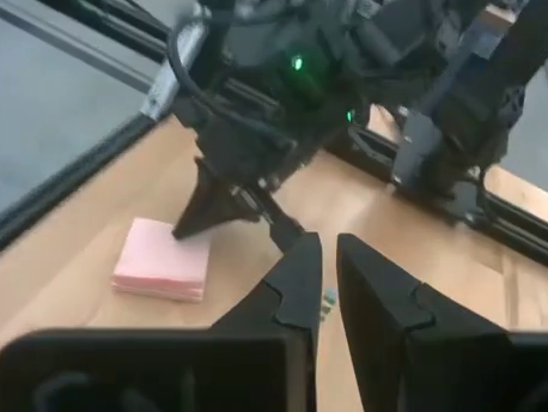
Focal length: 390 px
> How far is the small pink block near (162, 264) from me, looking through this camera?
34.0 cm from the camera.
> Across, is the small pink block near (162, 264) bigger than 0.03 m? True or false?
True
